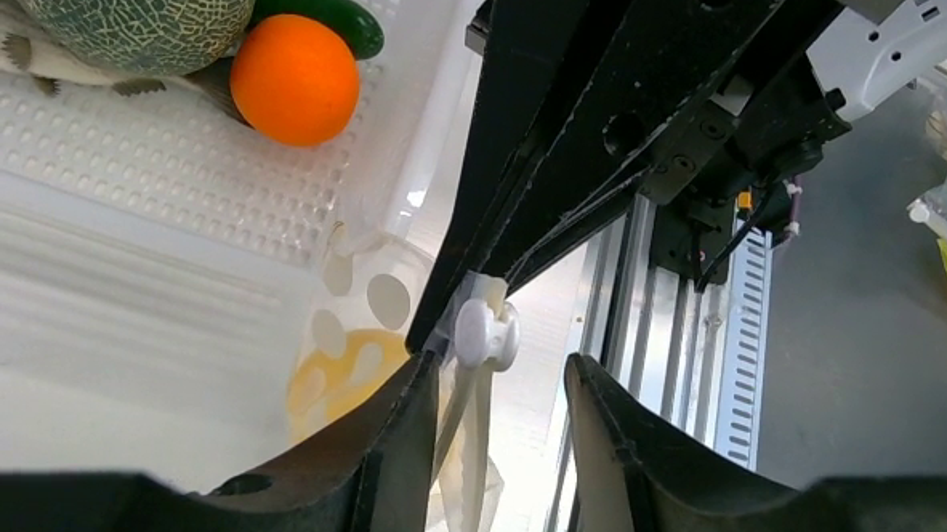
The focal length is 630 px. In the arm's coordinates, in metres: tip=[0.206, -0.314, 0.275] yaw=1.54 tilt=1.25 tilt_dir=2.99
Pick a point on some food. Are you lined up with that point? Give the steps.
Food: pixel (294, 71)
Spot straight below the gripper: (360, 464)
Offset right in the picture: about -0.069 m
Offset up in the picture: about 0.208 m
Picture right, in the arm's axes = (cos(yaw), sin(yaw)) = (cos(1.54), sin(1.54)) = (0.031, 1.000)
Picture up, in the arm's axes = (-sin(yaw), cos(yaw)) = (-1.000, 0.031)
Move = offset right * picture right + offset up * picture up = -0.069 * (0.031, 1.000) + 0.208 * (-1.000, 0.031) = (-0.210, -0.063) m
Goal = tip + move = (0.206, -0.314) + (-0.210, -0.063) = (-0.004, -0.377) m
Length of the move = sqrt((-0.210)^2 + (-0.063)^2) = 0.219 m
Lined up (within 0.02 m)? 0.219 >= 0.02, so no
